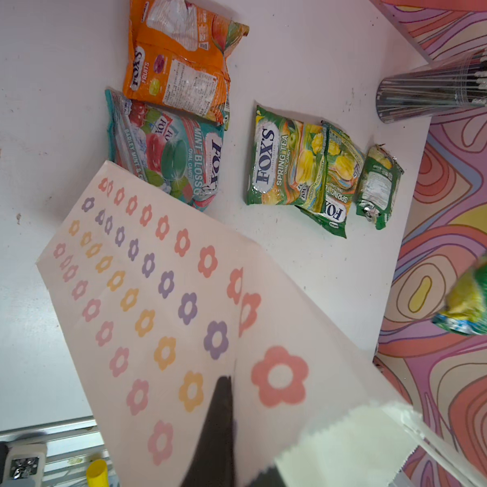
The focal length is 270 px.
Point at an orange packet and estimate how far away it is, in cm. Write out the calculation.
Location: (182, 39)
Edges: (130, 47), (226, 69)
Size in pixels = sqrt((226 - 130)**2 + (69 - 47)**2) = 98 px
Actual size ~ 11.2 cm
Depth = focal length * actual size / size in pixels = 270 * 11.2 / 98 = 30.9 cm
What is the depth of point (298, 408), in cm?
7.2
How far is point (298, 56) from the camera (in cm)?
44.2
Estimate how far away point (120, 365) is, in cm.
13.4
